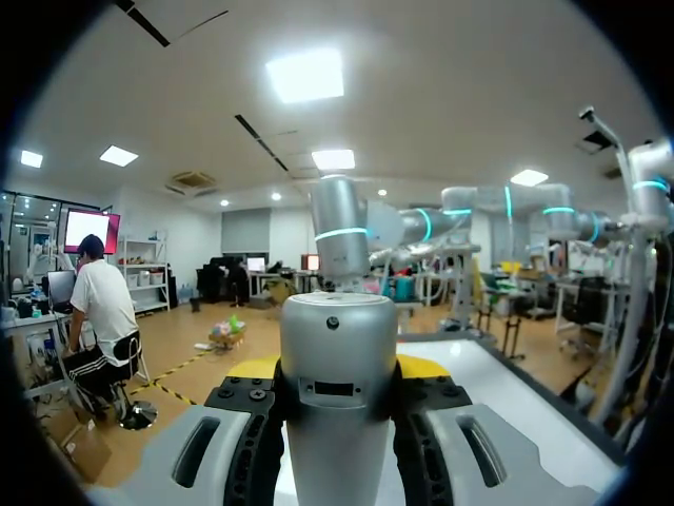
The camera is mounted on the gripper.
**Question:** Find the real distance, not the image one, between the spot at pixel (217, 291) and the spot at pixel (280, 207).
(a) 8.6ft
(b) 6.1ft
**Answer:** a

**Question:** Give the depth of the spot at pixel (280, 207) relative to the camera.
(a) 34.5ft
(b) 17.3ft
**Answer:** b

**Question:** How much is the distance from the spot at pixel (273, 268) to the spot at pixel (480, 235)?
(a) 15.6ft
(b) 9.5ft
(c) 25.7ft
(d) 42.3ft
**Answer:** a

**Question:** How far does the camera sit from the spot at pixel (301, 253)?
(a) 9.4ft
(b) 31.0ft
(c) 56.4ft
(d) 17.1ft
**Answer:** d

**Question:** How far away from the viewer does the spot at pixel (518, 228) sit?
(a) 7.6ft
(b) 12.5ft
**Answer:** b

**Question:** Depth estimate for the spot at pixel (217, 291), please.
(a) 9.3ft
(b) 5.5ft
(c) 15.7ft
**Answer:** c

**Question:** From the camera, how far is the spot at pixel (480, 235)?
(a) 70.8ft
(b) 40.8ft
(c) 13.5ft
(d) 23.5ft
**Answer:** c

**Question:** Camera-to-spot at pixel (161, 188) range?
(a) 10.9ft
(b) 6.9ft
**Answer:** a

